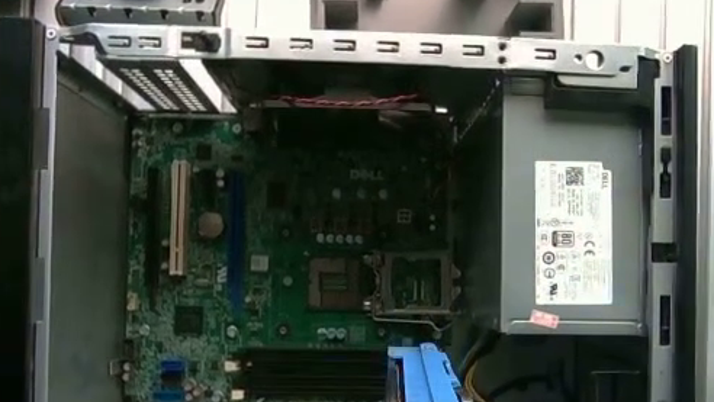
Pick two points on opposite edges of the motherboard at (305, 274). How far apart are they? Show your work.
True size ≈ 24.7 cm
Endpoints: (128, 274), (456, 274)
Apparent size = 456 - 128 = 328 px
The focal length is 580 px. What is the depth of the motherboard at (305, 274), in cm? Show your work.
Depth = focal length × true size / apparent size = 580 × 24.7 / 328 = 43.7 cm
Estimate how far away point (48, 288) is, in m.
0.28
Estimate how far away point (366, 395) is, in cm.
43.6
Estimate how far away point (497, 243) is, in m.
0.32
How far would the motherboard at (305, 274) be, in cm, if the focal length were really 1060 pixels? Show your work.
Depth = focal length × true size / apparent size = 1060 × 24.7 / 328 = 79.8 cm
